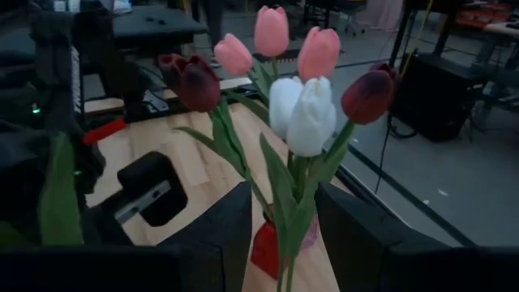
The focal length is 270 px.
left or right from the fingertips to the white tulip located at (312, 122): right
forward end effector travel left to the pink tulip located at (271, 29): 18 cm
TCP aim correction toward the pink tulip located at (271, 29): 0 cm left / 7 cm up
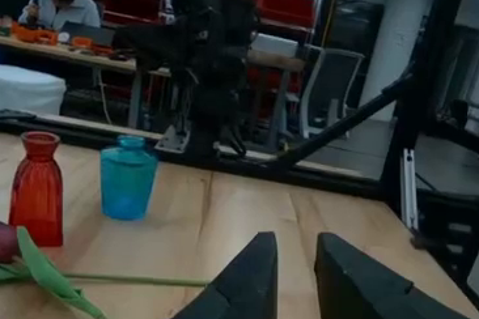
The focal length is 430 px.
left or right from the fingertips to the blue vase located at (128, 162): left
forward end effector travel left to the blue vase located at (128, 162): 39 cm
